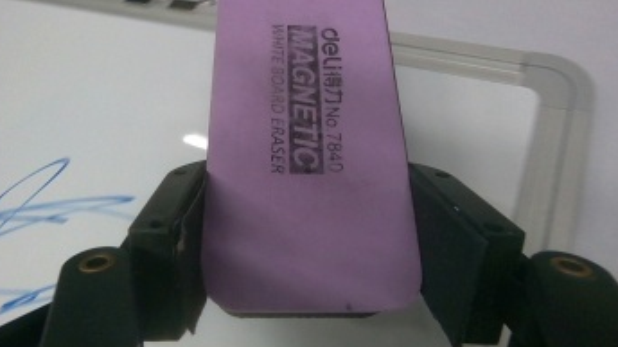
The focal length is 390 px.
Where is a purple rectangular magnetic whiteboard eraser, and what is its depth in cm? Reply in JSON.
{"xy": [311, 245], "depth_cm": 8.9}
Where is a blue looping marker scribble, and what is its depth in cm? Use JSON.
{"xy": [33, 213], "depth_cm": 19.0}
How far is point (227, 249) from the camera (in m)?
0.090
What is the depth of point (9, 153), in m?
0.212
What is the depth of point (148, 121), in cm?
19.9
